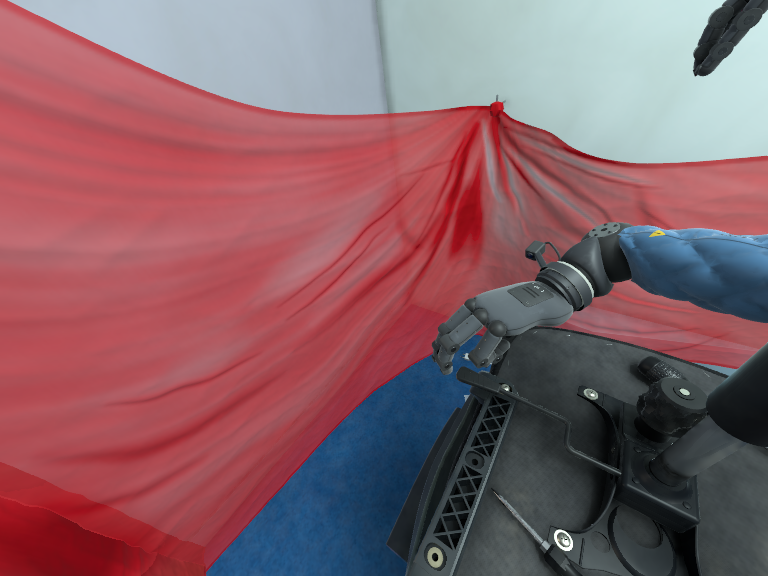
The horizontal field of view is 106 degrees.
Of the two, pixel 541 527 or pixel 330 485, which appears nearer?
pixel 541 527

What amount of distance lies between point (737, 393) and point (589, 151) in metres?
0.923

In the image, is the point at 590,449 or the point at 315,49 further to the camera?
the point at 315,49

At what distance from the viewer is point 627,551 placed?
11.66 inches

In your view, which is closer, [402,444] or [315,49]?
[315,49]

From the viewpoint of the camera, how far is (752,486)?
12.86 inches

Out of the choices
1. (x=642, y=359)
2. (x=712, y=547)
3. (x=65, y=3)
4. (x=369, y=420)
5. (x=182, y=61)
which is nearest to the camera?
(x=712, y=547)

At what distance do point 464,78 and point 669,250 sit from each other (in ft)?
3.134

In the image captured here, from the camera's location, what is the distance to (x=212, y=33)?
63.8 centimetres

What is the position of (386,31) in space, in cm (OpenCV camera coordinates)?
(0.9, -89.5, 100.9)

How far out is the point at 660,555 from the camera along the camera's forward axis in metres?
0.291

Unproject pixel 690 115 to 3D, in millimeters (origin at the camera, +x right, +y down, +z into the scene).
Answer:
(769, -433, 726)

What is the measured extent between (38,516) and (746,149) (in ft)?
5.599

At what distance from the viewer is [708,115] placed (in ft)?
2.328

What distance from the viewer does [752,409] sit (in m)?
0.191

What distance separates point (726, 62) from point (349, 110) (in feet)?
3.176

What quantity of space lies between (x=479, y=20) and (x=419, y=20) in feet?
0.663

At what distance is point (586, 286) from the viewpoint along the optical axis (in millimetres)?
319

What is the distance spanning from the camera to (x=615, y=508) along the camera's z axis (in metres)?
0.326

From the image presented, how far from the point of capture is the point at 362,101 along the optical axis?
3.440ft

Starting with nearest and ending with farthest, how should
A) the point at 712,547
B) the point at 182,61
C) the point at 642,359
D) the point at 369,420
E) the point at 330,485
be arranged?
the point at 712,547
the point at 642,359
the point at 182,61
the point at 330,485
the point at 369,420

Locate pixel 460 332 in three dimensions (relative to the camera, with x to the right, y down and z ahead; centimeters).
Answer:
(8.7, 5.1, 33.1)

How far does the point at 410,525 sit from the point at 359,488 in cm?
63.4
